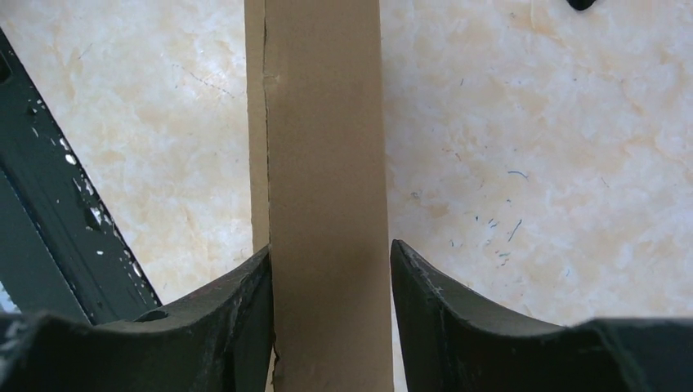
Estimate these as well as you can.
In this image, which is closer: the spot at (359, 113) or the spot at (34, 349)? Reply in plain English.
The spot at (34, 349), I think.
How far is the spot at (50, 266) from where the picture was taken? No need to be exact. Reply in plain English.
That's 334 mm.
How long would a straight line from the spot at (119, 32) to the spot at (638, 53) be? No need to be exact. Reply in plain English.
approx 508 mm
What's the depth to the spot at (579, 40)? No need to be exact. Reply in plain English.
Depth: 342 mm.
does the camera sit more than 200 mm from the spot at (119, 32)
yes
